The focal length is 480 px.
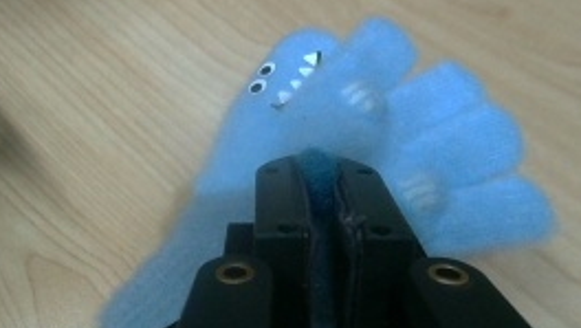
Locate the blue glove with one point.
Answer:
(373, 135)

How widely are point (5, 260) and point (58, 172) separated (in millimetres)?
38

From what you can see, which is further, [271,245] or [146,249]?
[146,249]

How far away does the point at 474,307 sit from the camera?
2.59 inches

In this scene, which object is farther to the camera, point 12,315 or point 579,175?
point 579,175

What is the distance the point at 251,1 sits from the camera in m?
0.23

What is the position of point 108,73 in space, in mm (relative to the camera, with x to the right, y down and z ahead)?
(-80, -40, 207)

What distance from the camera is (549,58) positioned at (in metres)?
0.22

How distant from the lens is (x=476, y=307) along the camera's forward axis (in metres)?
0.07

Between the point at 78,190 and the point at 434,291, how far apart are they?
0.492ft

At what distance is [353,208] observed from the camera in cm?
8.7

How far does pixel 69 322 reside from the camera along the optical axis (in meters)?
0.15

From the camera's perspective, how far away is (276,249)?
0.252ft

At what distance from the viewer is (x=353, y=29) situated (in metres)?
0.22

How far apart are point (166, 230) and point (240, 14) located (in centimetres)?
11.2

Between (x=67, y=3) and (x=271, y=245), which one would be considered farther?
(x=67, y=3)

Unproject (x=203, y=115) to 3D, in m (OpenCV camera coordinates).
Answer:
(-0.036, -0.020, 0.198)

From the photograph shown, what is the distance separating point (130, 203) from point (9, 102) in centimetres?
7.6
